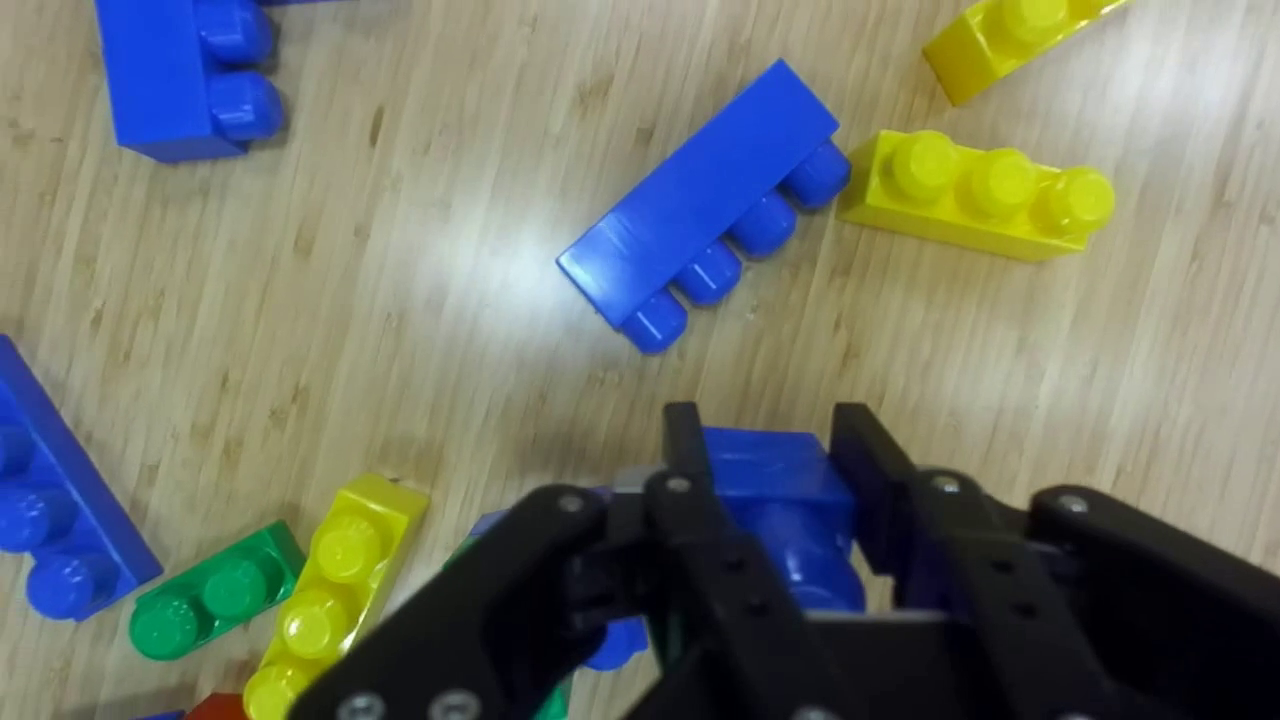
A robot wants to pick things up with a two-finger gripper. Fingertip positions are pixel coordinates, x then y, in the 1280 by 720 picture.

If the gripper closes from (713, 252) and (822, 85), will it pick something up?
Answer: No

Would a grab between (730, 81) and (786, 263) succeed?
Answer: Yes

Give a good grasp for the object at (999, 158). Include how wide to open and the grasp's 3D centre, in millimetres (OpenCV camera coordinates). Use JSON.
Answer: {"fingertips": [[753, 67], [806, 248]], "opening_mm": 83, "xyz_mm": [63, -92, 327]}

